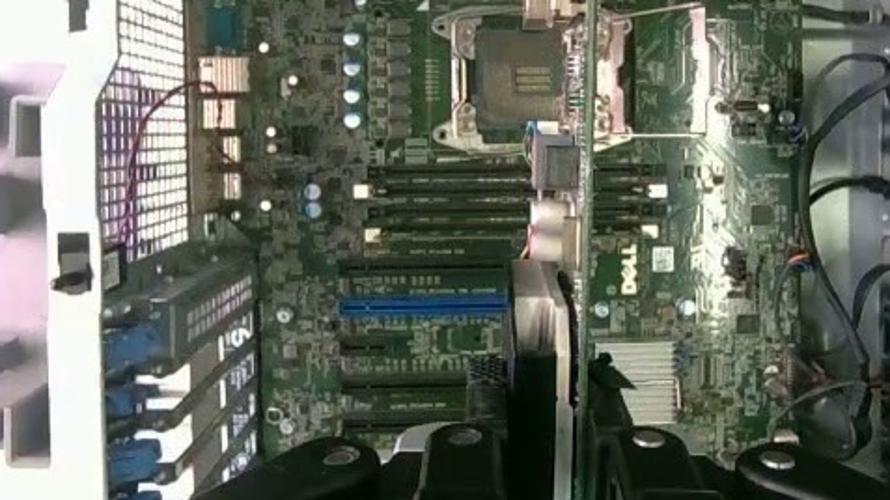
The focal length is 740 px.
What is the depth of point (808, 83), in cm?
39.0
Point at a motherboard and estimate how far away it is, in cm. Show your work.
Position in the image: (392, 122)
Opposite edges: (210, 176), (790, 185)
Span in pixels = √((790 - 210)² + (185 - 176)²) = 580 px
Real span ≈ 29.7 cm
Depth = focal length × real span / span in pixels = 740 × 29.7 / 580 = 37.9 cm
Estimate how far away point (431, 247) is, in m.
0.38
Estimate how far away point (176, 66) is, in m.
0.33
